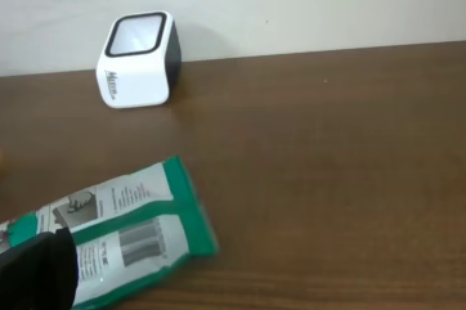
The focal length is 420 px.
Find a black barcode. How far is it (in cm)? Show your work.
Location: (140, 238)
Edge pixels: (121, 248), (159, 236)
Span in the image = √((159 − 121)² + (248 − 236)²) = 40 px
Real span ≈ 2.9 cm
Depth = focal length × real span ÷ span in the image = 420 × 2.9 ÷ 40 = 30.4 cm
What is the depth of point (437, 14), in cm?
57.4
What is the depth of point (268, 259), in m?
0.30
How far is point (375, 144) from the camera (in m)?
0.41
